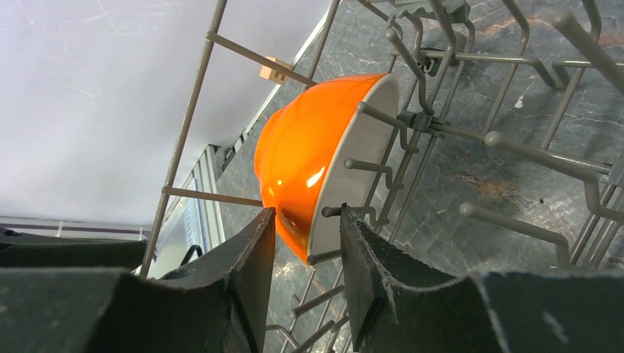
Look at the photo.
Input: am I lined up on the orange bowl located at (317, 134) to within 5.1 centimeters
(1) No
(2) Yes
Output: 2
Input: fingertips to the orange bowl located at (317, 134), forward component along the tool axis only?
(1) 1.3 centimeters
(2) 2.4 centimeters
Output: 2
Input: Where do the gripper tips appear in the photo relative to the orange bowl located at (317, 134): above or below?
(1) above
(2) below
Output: 2
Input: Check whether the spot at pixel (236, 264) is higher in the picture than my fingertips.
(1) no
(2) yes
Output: 1
